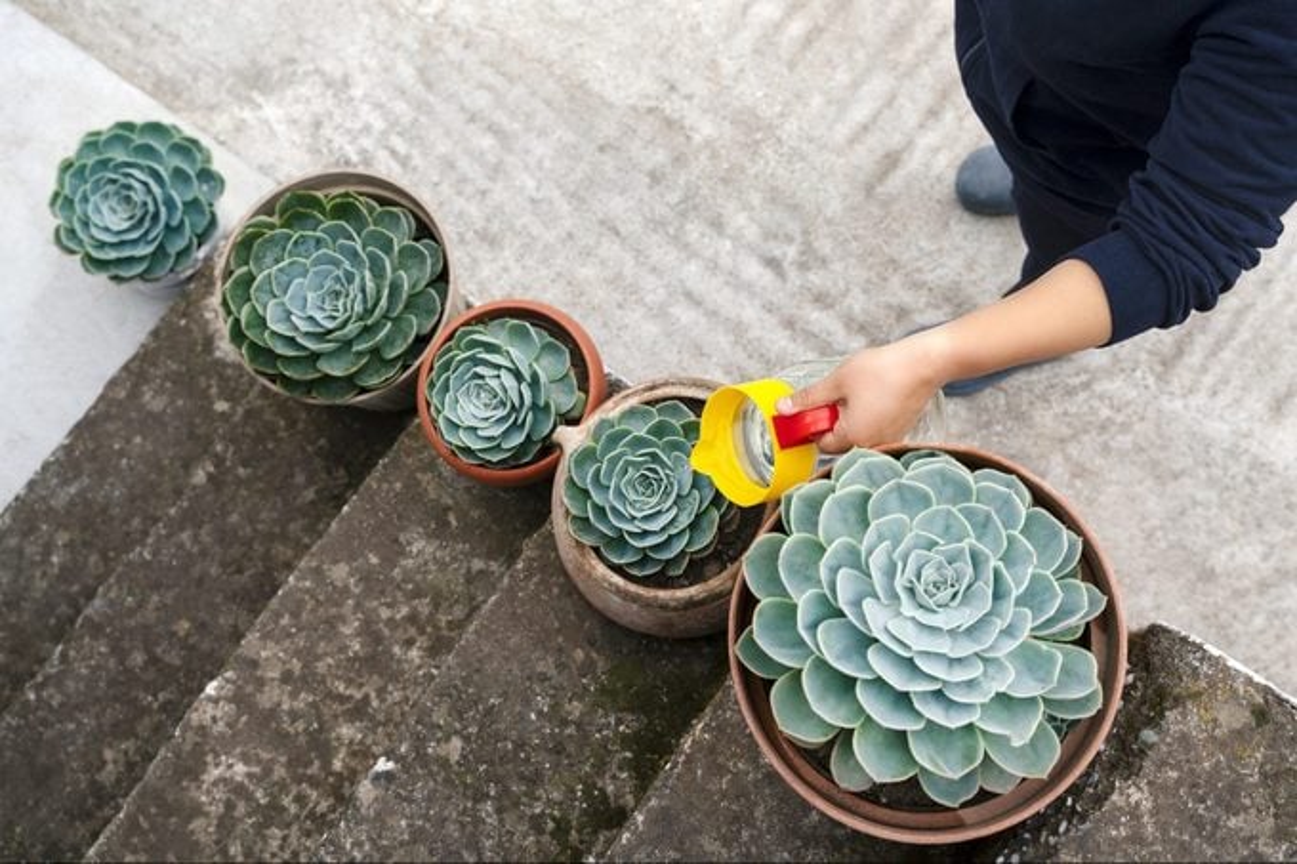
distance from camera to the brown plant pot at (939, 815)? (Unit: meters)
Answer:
Looks like 1.367 meters.
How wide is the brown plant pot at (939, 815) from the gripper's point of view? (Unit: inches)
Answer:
I'd put it at 12.3 inches.
